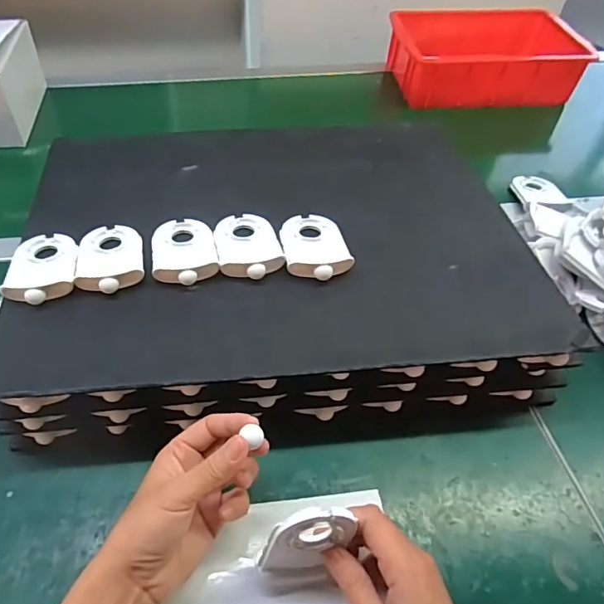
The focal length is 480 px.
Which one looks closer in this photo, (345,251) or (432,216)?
(345,251)

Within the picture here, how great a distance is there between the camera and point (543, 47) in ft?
3.07

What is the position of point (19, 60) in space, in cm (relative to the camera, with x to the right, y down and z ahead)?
(-41.6, -35.6, 66.3)

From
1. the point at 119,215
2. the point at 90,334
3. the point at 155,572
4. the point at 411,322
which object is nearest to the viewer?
the point at 155,572

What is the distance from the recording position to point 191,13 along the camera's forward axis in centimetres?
134.6

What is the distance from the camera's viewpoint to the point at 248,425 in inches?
12.86

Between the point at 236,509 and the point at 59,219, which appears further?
the point at 59,219

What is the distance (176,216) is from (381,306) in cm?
21.7

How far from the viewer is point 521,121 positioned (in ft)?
2.90

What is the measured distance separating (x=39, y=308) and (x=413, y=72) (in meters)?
0.69

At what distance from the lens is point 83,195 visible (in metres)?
0.49

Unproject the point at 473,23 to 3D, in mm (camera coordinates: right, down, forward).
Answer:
(301, -498, 895)

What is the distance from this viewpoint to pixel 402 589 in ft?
0.98

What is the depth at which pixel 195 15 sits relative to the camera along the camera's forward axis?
1351 millimetres

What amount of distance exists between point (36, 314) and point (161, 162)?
23.8cm

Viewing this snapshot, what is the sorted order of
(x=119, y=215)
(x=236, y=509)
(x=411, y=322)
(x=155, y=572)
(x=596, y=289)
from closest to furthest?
(x=155, y=572) → (x=236, y=509) → (x=411, y=322) → (x=119, y=215) → (x=596, y=289)

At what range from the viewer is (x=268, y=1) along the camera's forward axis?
1083 millimetres

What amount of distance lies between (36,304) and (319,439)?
266 mm

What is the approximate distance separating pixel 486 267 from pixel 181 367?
291 millimetres

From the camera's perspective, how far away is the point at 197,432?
0.35m

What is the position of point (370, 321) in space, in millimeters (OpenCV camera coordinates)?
(55, 16, 414)

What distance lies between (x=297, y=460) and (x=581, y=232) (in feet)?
1.28

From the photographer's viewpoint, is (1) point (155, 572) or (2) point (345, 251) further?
(2) point (345, 251)
